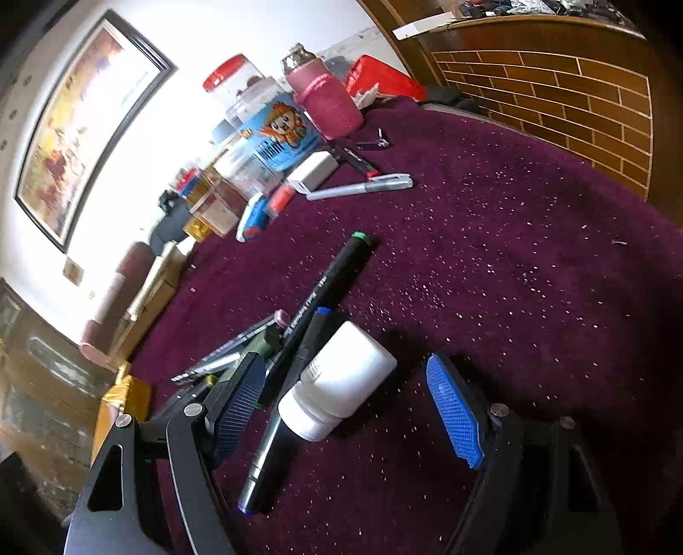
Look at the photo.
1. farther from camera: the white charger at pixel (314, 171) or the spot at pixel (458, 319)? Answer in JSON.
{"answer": "white charger at pixel (314, 171)"}
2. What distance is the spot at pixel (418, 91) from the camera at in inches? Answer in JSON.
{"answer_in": 30.9}
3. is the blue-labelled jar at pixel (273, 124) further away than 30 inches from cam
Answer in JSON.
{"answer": false}
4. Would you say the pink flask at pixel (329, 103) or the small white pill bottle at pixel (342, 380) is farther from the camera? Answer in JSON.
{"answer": "pink flask"}
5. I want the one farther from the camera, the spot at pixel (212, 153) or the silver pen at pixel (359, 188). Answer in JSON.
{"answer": "spot at pixel (212, 153)"}
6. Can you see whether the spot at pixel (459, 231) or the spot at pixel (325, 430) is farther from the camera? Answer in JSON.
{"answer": "spot at pixel (459, 231)"}
